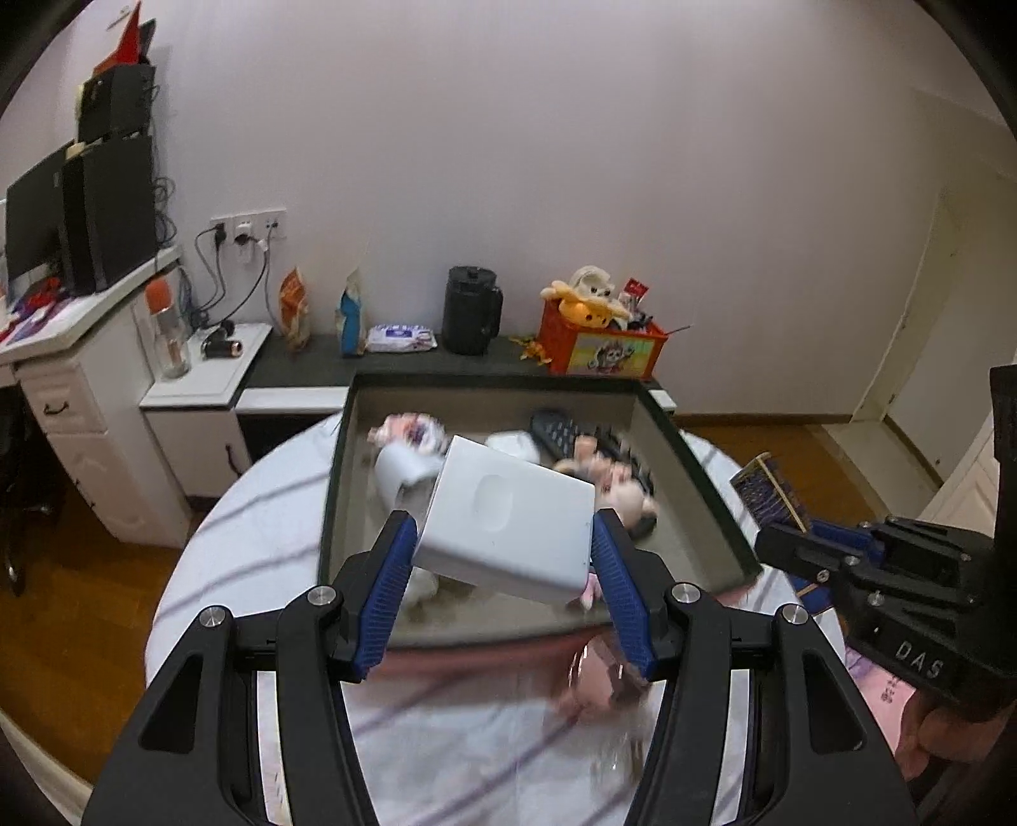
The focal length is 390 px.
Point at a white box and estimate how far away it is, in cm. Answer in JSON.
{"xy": [508, 518], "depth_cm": 10.8}
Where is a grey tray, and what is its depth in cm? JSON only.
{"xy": [706, 501], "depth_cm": 27.7}
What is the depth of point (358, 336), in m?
0.973
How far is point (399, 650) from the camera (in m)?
0.161
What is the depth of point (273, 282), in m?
0.959
